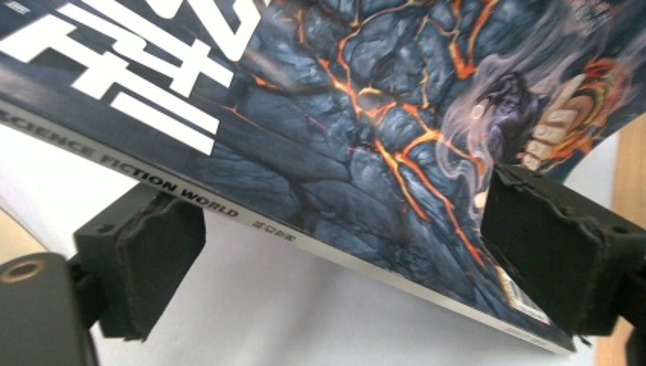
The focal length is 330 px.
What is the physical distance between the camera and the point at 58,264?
61 mm

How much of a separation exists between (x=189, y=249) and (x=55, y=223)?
14.8 cm

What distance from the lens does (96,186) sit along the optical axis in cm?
19.7

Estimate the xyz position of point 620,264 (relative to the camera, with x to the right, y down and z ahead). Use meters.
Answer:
(0.054, 0.015, 0.060)

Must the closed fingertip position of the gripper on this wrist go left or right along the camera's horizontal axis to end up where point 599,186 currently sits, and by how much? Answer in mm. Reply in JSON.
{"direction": "right", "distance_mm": 207}

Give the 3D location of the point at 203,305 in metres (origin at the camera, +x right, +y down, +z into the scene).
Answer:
(-0.062, 0.063, 0.169)

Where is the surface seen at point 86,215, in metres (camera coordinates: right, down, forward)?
(-0.134, 0.018, 0.185)

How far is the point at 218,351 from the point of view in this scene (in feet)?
0.521

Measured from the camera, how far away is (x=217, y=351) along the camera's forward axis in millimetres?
159

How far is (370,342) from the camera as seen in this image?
0.171m

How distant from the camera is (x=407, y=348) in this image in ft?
0.564

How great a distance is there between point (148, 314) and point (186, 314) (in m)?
0.106

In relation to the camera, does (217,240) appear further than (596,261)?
Yes

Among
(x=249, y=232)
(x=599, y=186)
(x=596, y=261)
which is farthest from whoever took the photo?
(x=599, y=186)

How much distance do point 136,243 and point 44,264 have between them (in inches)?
0.62

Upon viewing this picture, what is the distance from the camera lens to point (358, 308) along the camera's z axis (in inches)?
7.08

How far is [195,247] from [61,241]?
0.453ft

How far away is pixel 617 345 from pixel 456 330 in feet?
0.329

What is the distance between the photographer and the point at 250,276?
7.12 inches

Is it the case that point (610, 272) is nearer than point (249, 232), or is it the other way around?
point (610, 272)

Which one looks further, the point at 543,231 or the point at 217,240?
the point at 217,240

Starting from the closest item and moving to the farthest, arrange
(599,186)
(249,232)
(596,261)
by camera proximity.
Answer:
(596,261)
(249,232)
(599,186)

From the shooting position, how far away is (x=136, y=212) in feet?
0.222

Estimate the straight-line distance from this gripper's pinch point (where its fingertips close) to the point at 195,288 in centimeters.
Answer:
10.8

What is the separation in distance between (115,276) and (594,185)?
320 millimetres

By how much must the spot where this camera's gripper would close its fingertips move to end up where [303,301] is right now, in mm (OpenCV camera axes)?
(-20, 56, 64)

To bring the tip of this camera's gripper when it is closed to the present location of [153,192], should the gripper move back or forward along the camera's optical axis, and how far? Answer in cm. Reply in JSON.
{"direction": "back", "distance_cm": 3.9}
